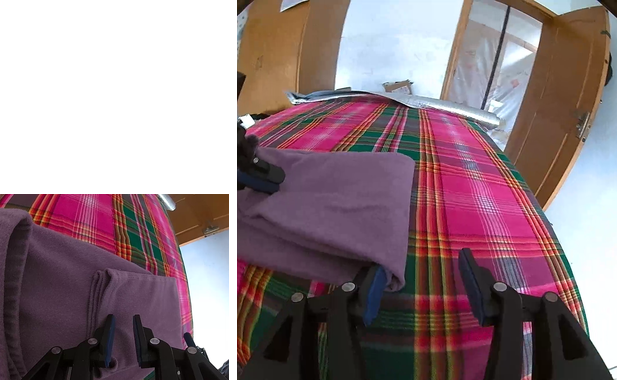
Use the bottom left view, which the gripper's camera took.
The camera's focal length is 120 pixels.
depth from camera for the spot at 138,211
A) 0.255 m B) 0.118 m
A
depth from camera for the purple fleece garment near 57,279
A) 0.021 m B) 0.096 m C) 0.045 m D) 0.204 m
B
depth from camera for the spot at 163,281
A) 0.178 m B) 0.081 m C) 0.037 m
A
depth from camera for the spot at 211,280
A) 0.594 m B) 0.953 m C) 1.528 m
B
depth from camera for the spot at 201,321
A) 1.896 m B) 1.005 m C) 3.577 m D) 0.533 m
B
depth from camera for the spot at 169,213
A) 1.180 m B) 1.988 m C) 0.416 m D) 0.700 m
A
